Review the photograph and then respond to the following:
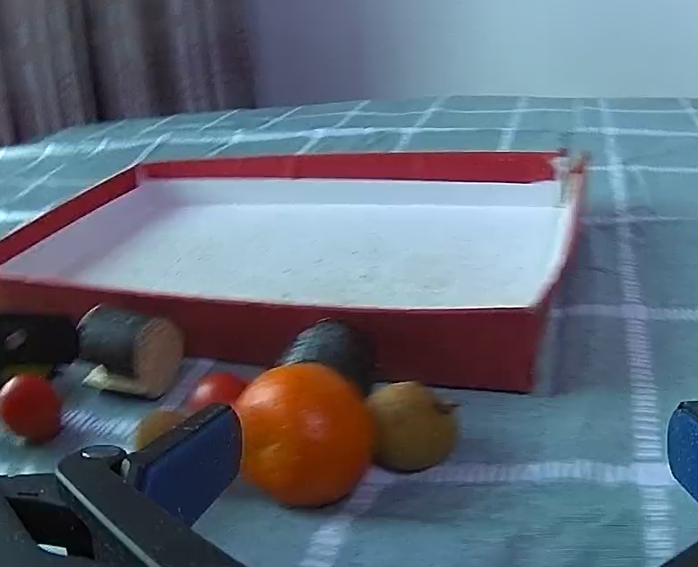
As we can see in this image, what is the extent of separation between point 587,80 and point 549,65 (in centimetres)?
7.8

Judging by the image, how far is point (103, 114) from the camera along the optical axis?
1222 millimetres

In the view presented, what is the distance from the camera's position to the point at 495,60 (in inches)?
47.12

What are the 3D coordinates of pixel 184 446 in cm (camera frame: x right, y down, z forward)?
(-2.9, 2.8, 11.1)

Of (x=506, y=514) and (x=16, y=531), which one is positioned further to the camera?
(x=506, y=514)

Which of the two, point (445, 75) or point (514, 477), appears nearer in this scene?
point (514, 477)

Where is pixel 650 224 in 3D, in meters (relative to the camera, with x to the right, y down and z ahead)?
(0.171, -0.033, 0.351)

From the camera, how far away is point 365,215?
0.411m

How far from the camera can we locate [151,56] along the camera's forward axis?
1.347 meters

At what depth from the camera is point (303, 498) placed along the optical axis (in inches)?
7.43

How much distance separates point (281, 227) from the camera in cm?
41.2

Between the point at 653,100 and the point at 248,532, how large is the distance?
64.1 cm

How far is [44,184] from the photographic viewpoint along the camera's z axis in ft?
2.004

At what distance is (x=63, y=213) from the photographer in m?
0.416

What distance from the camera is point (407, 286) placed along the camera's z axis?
1.062ft

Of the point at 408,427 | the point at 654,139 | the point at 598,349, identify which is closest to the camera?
the point at 408,427

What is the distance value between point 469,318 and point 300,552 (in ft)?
0.328

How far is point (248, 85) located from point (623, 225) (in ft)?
4.308

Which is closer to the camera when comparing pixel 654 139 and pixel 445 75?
pixel 654 139

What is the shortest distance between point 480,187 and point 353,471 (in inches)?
9.87

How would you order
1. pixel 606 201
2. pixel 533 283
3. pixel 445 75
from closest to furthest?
pixel 533 283, pixel 606 201, pixel 445 75

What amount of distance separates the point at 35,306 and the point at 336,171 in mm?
211

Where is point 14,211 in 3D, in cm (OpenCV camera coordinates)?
(-30.2, -5.9, 54.0)
